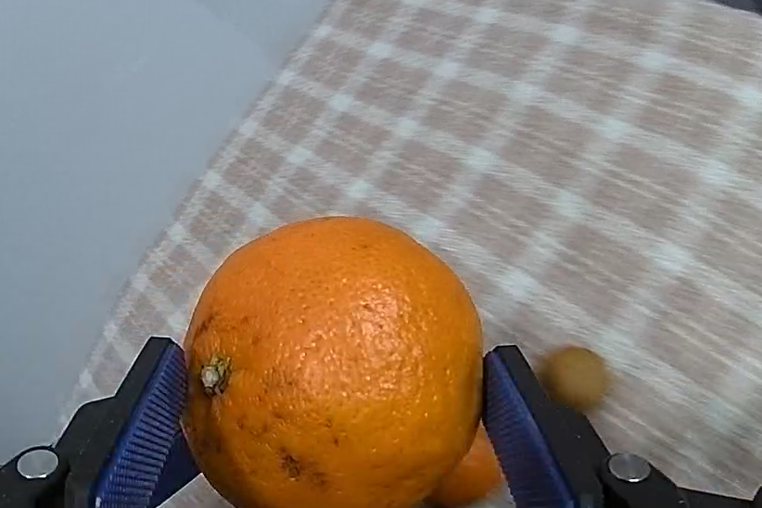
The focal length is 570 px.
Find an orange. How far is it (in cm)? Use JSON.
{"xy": [332, 374], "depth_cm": 9.9}
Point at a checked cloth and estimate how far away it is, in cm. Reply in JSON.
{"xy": [646, 177], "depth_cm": 20.0}
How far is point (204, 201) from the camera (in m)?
0.349
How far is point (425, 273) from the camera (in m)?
0.113
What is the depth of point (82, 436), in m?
0.082
